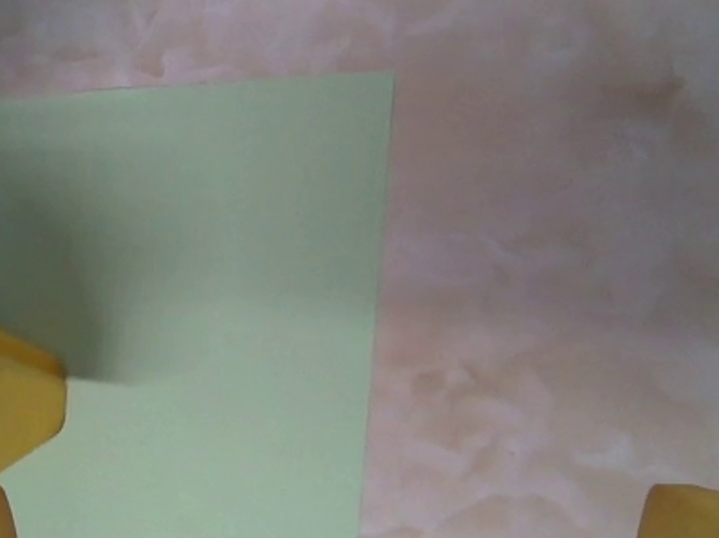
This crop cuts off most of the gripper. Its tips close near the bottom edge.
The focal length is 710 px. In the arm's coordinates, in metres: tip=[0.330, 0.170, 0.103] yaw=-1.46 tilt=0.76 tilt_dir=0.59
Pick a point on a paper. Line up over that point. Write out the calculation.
Paper: pixel (181, 237)
Where the gripper would land: (475, 463)
Gap right in the image ~ -0.087 m
Gap up in the image ~ 0.065 m
Image right, in the arm's axes = (cos(yaw), sin(yaw)) = (cos(-1.46), sin(-1.46)) = (0.111, -0.994)
Image up, in the arm's axes = (-sin(yaw), cos(yaw)) = (0.994, 0.111)
Move = gap right * image right + gap up * image up = -0.087 * (0.111, -0.994) + 0.065 * (0.994, 0.111) = (0.055, 0.094) m
New position = tip + move = (0.330, 0.170) + (0.055, 0.094) = (0.385, 0.264) m
Distance to move = sqrt(0.055**2 + 0.094**2) = 0.109 m
Lined up before the move (within 0.02 m)? 0.109 >= 0.02, so no
